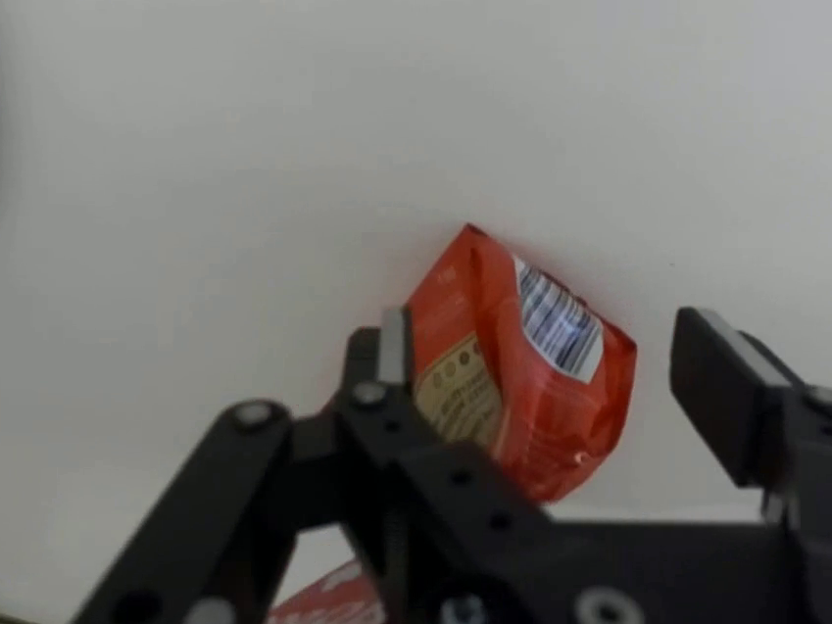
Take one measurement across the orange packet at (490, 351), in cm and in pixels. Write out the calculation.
Physical size ≈ 7.6 cm
Edge pixels: (411, 295), (618, 441)
Size in pixels = √((618 − 411)² + (441 − 295)²) = 253 px
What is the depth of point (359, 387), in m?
0.127
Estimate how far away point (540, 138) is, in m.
0.215
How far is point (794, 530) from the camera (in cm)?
8.8
